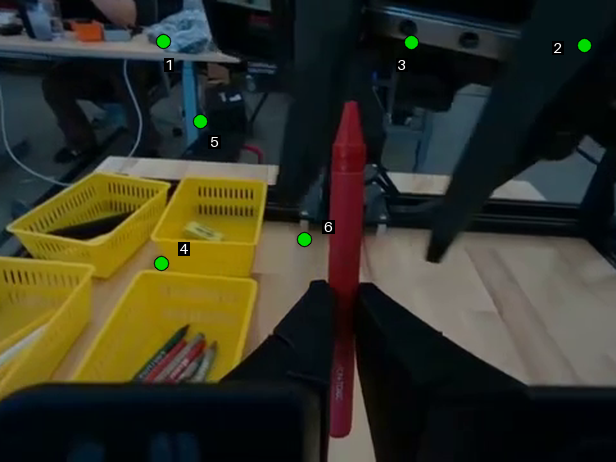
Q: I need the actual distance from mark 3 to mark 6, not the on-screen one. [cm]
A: 42.2 centimetres
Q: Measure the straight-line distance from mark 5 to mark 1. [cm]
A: 72.0 centimetres
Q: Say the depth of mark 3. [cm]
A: 14.2 centimetres
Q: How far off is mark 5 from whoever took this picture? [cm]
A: 254.7 centimetres
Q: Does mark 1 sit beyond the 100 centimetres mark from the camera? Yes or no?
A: yes
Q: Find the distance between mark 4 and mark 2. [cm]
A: 46.4 centimetres
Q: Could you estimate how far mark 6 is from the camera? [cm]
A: 55.5 centimetres
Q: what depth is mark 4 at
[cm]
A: 48.9 centimetres
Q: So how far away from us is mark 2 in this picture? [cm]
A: 10.3 centimetres
